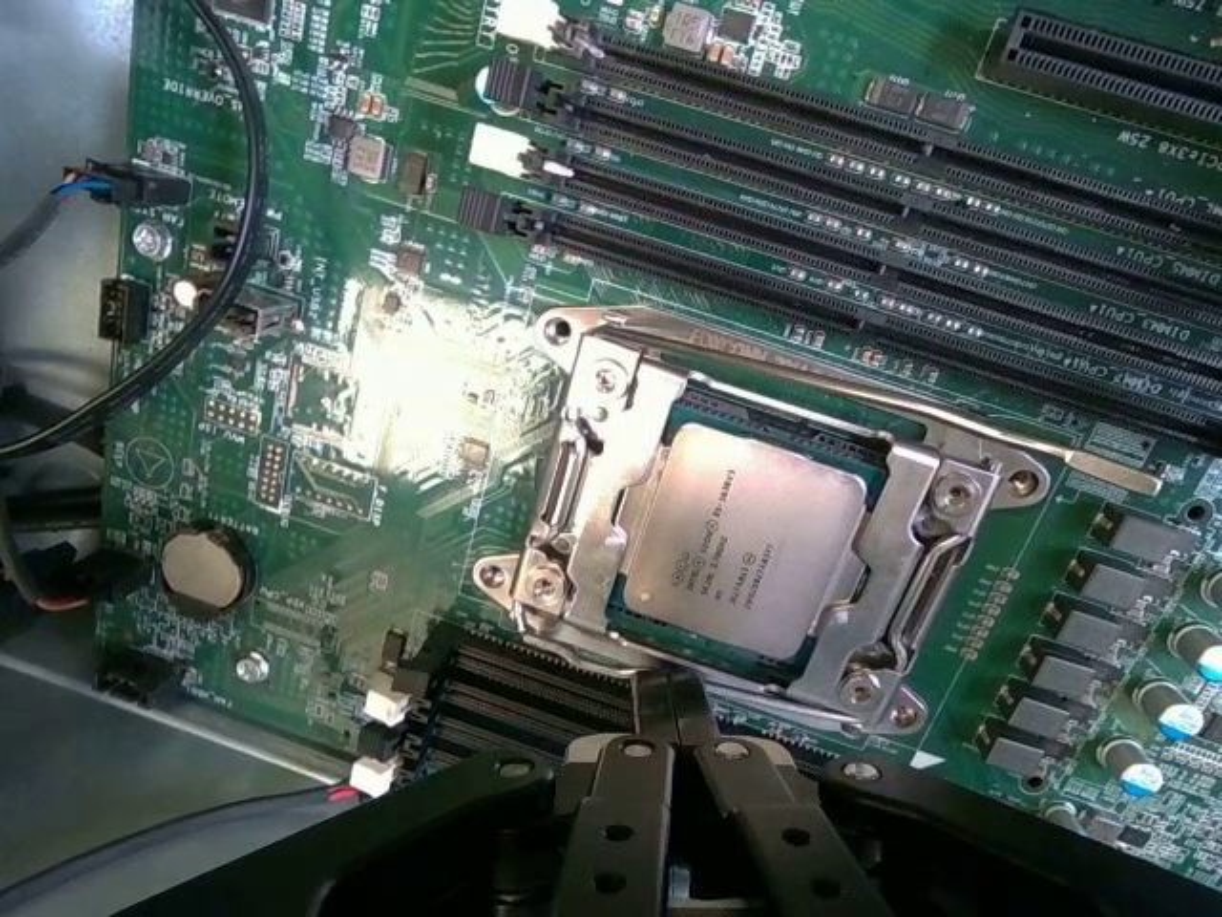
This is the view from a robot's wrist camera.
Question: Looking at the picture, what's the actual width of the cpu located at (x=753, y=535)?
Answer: 1.5 in

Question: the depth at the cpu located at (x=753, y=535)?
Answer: 5.7 in

